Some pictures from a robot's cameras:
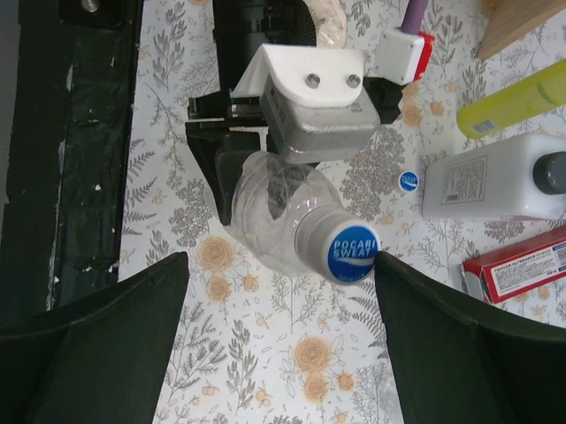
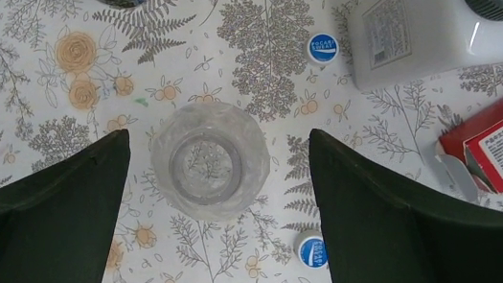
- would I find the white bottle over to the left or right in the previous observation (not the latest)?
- Right
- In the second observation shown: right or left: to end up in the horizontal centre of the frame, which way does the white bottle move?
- Left
